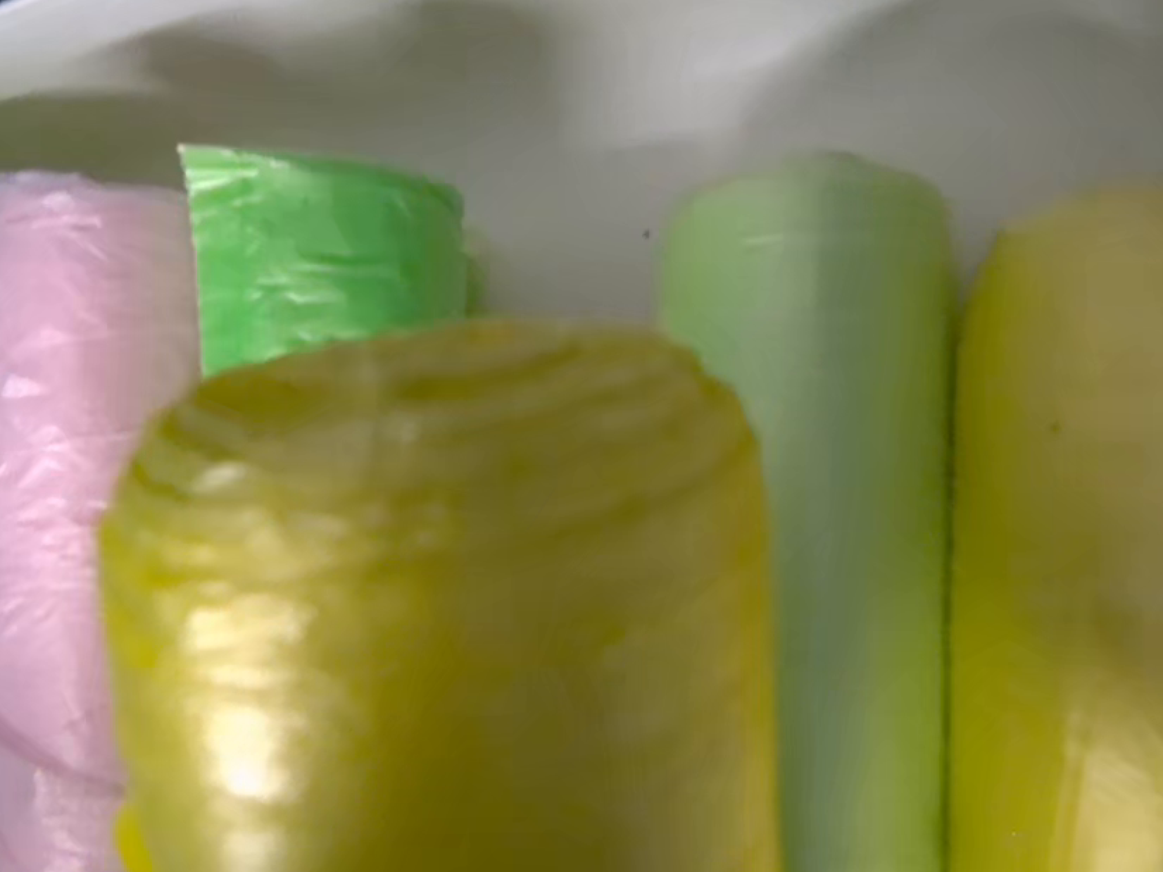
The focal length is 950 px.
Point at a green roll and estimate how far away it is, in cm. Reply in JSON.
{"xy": [327, 244], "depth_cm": 14.2}
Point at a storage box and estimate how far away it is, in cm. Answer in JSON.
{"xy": [600, 44], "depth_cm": 19.5}
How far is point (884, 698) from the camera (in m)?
0.141
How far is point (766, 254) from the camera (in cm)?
14.6
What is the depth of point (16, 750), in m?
0.160
